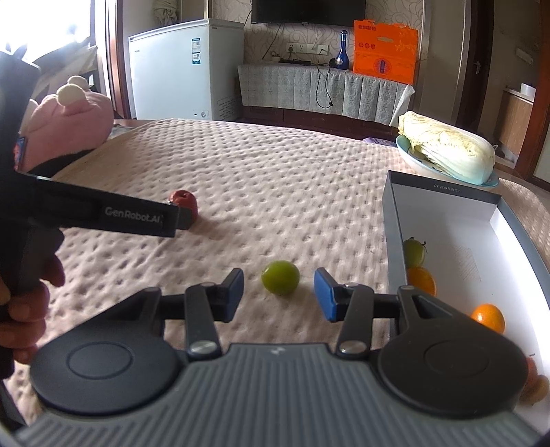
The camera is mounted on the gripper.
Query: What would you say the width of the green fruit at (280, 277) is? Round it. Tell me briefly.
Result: Approximately 0.03 m.
